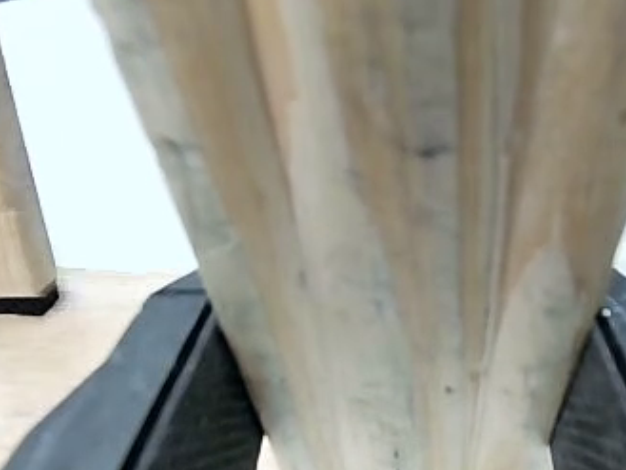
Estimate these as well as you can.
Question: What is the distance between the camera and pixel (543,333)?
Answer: 6 cm

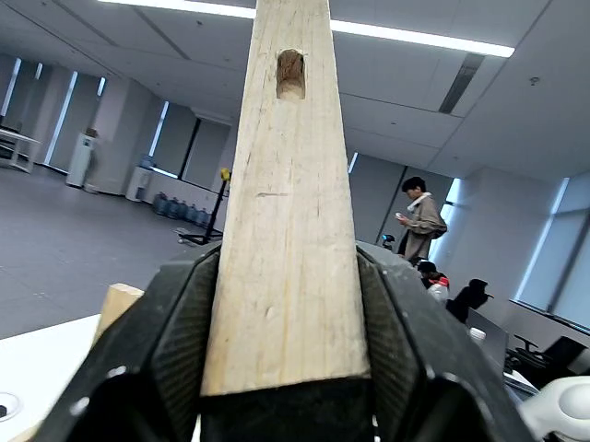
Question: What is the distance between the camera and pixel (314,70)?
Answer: 11 cm

